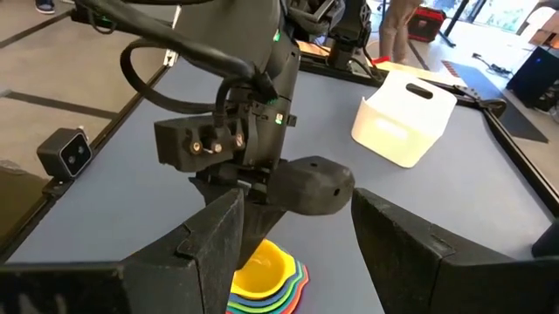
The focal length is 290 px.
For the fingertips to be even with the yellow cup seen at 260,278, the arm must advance 12.9 cm.
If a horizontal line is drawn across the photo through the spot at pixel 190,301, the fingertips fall above it.
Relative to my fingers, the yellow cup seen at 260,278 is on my left.
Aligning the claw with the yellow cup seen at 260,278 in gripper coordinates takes 3.0 cm to the left and 15.7 cm down.
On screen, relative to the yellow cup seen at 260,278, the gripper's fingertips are higher.
